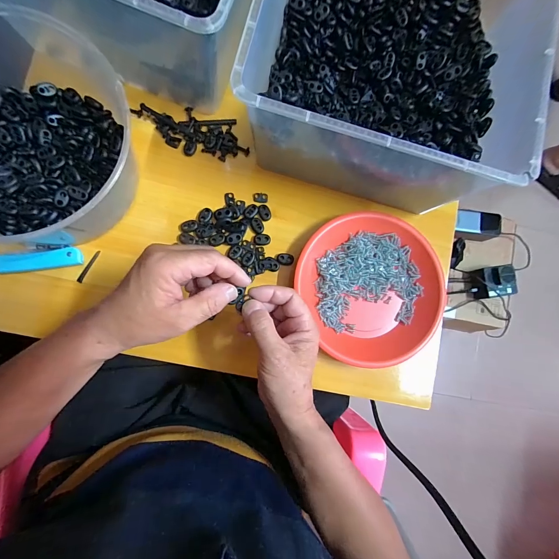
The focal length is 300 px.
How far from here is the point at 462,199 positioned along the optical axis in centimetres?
113.5

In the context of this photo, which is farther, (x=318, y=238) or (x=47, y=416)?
(x=318, y=238)

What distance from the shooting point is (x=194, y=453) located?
0.32 meters

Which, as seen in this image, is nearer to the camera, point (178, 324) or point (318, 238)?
point (178, 324)

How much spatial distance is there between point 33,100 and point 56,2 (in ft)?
0.43

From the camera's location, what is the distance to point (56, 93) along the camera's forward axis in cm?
37.2

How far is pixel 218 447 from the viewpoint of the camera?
13.37 inches

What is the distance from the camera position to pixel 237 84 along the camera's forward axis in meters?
0.27

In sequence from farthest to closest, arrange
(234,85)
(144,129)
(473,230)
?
1. (473,230)
2. (144,129)
3. (234,85)

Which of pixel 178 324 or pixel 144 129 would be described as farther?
pixel 144 129

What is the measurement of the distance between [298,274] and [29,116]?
367 millimetres

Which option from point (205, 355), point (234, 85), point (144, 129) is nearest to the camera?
point (234, 85)

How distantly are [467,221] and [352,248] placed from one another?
460 millimetres

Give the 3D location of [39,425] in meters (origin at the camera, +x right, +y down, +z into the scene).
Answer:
(-0.223, 0.137, 0.265)

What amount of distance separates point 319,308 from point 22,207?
358 millimetres

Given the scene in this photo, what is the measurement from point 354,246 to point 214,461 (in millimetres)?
312

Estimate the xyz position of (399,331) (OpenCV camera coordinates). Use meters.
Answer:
(0.159, 0.071, 0.392)

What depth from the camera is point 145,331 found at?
0.24 meters

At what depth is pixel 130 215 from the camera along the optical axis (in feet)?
1.25

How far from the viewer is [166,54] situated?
0.40 m

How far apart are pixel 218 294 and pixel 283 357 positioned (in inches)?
3.23

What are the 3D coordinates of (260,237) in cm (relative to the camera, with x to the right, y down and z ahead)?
(-2.5, -5.2, 39.3)

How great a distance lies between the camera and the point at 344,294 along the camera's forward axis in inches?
15.36
